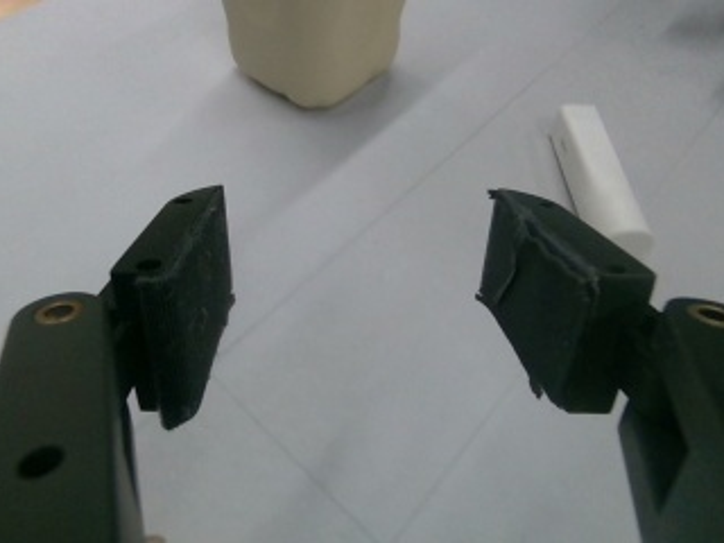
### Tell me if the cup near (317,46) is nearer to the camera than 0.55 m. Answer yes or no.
yes

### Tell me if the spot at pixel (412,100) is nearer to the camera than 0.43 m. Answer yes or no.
yes

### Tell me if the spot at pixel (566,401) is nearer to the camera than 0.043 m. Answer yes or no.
no

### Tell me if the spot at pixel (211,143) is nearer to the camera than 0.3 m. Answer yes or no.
yes

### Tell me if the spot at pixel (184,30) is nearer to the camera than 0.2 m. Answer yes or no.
no

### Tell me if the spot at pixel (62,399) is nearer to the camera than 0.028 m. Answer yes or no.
no

